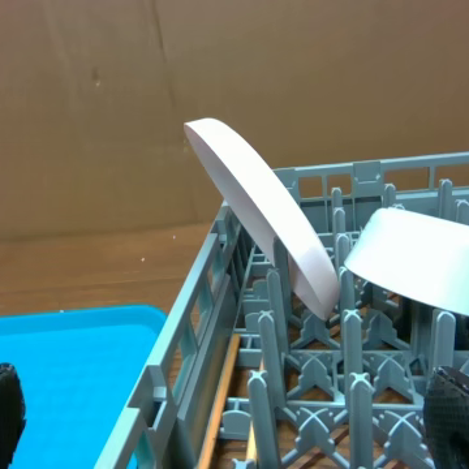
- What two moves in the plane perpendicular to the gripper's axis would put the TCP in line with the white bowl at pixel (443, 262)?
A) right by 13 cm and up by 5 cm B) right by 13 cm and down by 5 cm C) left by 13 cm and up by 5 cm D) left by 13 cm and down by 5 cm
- B
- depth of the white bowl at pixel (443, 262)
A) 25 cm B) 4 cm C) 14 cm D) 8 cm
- A
